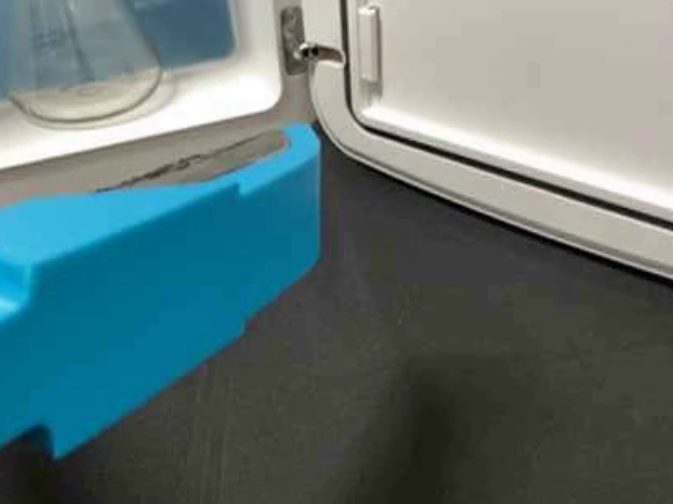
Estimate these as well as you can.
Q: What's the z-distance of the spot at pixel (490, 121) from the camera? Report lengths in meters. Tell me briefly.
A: 0.301 meters from the camera.
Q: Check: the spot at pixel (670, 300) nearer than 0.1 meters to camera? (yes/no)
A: No
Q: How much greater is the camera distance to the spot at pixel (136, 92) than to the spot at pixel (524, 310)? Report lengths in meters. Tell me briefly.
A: Something like 0.107 meters.
